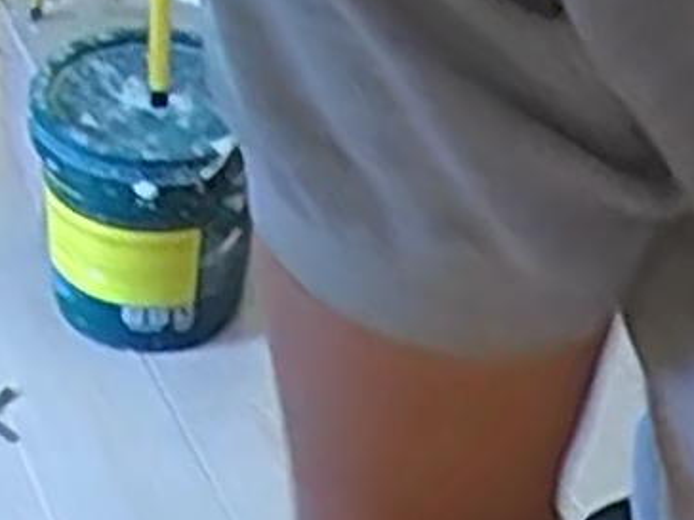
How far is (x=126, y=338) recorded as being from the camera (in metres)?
1.771

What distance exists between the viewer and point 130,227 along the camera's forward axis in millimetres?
1698

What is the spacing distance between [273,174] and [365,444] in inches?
3.16

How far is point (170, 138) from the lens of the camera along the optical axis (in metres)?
1.615

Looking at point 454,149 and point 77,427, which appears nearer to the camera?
point 454,149

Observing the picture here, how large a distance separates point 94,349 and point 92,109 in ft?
0.980

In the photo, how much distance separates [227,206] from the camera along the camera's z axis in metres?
1.679

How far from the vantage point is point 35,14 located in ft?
6.078

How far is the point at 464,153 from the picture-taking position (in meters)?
0.263

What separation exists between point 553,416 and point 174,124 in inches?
50.96

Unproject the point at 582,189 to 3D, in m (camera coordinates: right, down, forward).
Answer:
(0.041, -0.012, 0.270)

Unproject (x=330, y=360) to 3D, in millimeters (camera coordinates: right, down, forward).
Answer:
(-4, 23, 347)

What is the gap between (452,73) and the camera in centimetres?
25.2

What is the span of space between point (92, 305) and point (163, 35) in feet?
1.134

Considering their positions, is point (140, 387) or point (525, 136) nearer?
point (525, 136)

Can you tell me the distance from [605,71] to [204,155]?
140.4 centimetres

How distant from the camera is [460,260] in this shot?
281mm

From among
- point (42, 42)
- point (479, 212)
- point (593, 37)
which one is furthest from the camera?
point (42, 42)

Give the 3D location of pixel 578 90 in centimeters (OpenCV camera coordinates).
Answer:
(3.9, -2.8, 25.8)

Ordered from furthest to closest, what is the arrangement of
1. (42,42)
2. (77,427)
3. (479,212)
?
(42,42) > (77,427) > (479,212)

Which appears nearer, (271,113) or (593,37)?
(593,37)

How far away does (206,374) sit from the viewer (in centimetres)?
171.6

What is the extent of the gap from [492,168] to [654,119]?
2.9 centimetres
